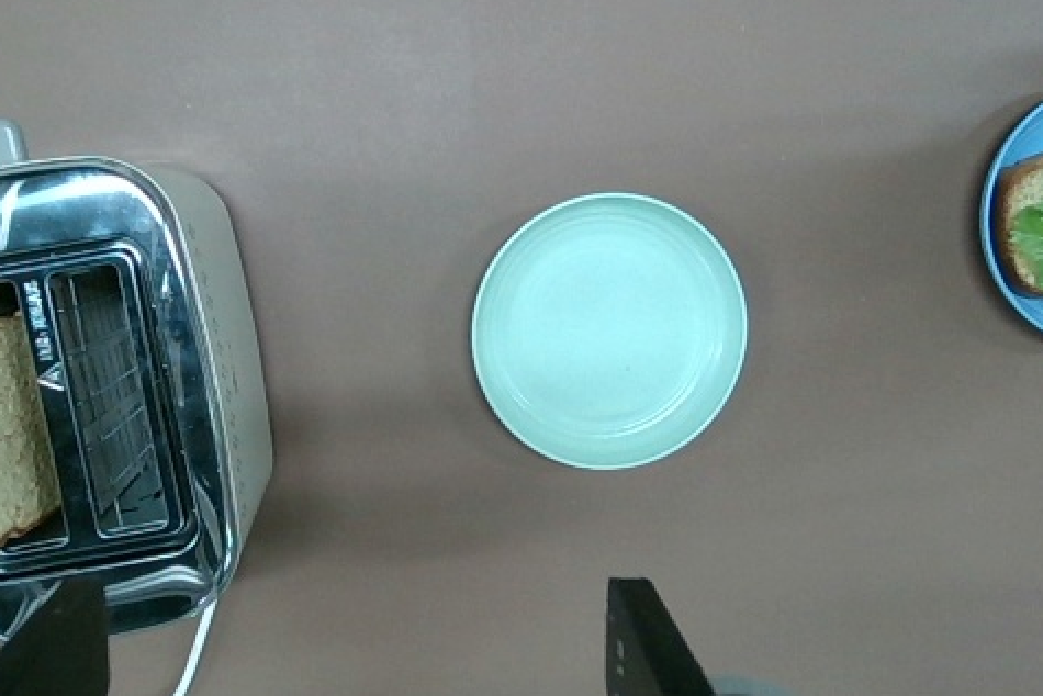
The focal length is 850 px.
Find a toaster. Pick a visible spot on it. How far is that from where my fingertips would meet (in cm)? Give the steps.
Where the fingertips would meet: pixel (359, 596), depth ≈ 16.4 cm
Toaster: pixel (115, 255), depth ≈ 42.3 cm
Forward = object depth - fingertip depth = 42.3 - 16.4 = 25.9 cm
Right of the fingertips ≈ -13.8 cm
Down from the fingertips ≈ -7.2 cm
Total distance = √(forward² + right² + down²) = √(25.9² + (-13.8)² + (-7.2)²) = 30.2 cm
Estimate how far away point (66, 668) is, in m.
0.134
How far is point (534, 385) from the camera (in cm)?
62.0
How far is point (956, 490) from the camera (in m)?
0.650
